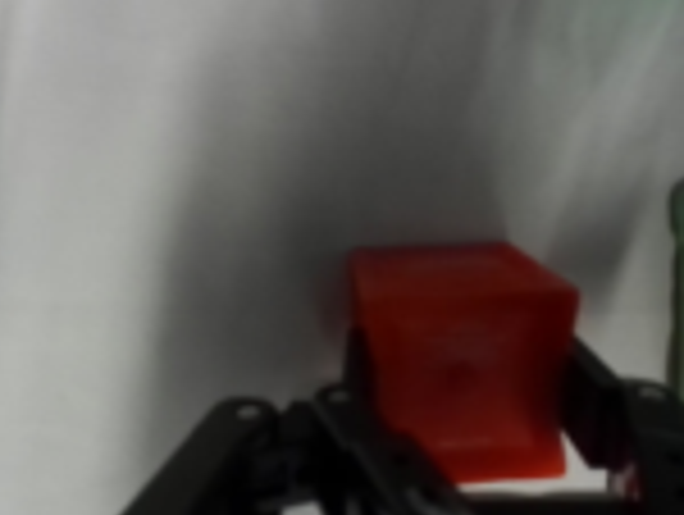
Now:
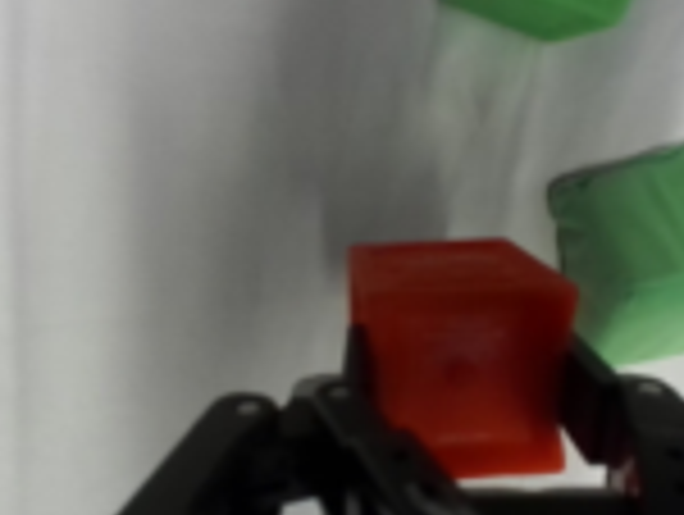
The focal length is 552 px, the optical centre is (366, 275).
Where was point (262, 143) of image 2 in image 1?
[279, 79]
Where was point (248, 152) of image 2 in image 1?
[258, 91]
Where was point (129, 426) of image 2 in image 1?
[54, 457]
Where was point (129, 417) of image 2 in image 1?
[55, 445]
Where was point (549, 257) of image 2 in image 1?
[659, 287]
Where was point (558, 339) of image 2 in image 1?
on the gripper
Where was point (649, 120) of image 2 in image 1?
out of view
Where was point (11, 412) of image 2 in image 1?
out of view
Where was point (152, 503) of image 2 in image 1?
on the gripper
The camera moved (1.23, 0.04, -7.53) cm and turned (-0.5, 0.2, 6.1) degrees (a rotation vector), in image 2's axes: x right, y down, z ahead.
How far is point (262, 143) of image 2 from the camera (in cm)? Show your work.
Same point in image 1: (279, 79)
Lens distortion: small
Without the rotation = (279, 79) rotated by (0.5, -0.2, -6.1) degrees = (256, 84)
Shift in y = 84 - 143 = -59 px
Pixels from centre = 84 - 275 = -191 px
Depth = (focal length × move down - pixels from centre × move ahead) / shift = (552 × 0.04 - (-191) × (-7.53)) / (-59) = (22.08 - 1438.23) / (-59) = -1416.15 / (-59) = 24.0 cm
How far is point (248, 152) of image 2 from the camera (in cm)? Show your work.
Same point in image 1: (258, 91)
Lens distortion: small
Without the rotation = (258, 91) rotated by (0.5, -0.2, -6.1) degrees = (236, 98)
Shift in y = 98 - 152 = -54 px
Pixels from centre = 98 - 275 = -177 px
Depth = (focal length × move down - pixels from centre × move ahead) / shift = (552 × 0.04 - (-177) × (-7.53)) / (-54) = (22.08 - 1332.81) / (-54) = -1310.73 / (-54) = 24.3 cm
